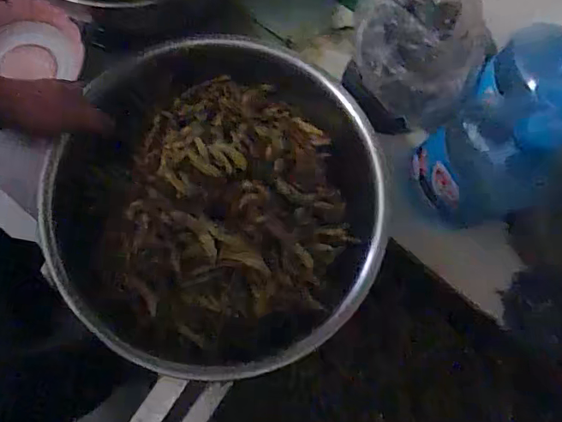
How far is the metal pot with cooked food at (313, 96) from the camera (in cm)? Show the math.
Edge pixels: (37, 206), (389, 206)
Real size ~ 36.7 cm
Size in the image = 389 - 37 = 352 px
Focal length ~ 490 px
Distance = focal length * real size / size in the image = 490 * 36.7 / 352 = 51.1 cm
